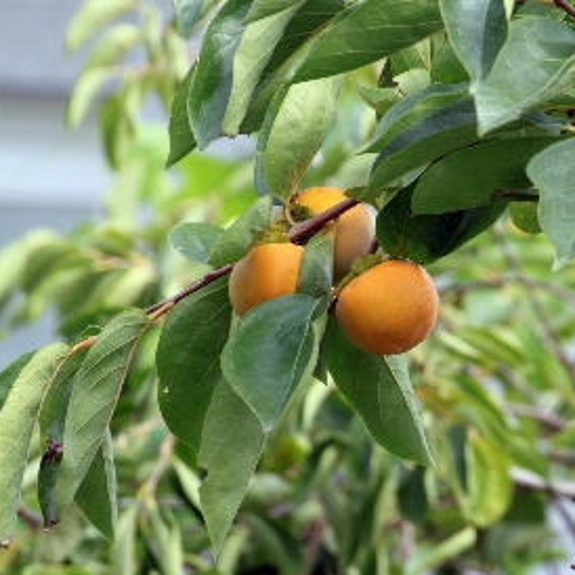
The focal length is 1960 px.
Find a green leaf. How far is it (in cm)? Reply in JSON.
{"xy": [95, 399], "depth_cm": 98.9}
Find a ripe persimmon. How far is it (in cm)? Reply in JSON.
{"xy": [389, 307], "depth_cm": 97.2}
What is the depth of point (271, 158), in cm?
101.4
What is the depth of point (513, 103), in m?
0.854
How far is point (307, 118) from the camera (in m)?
1.013
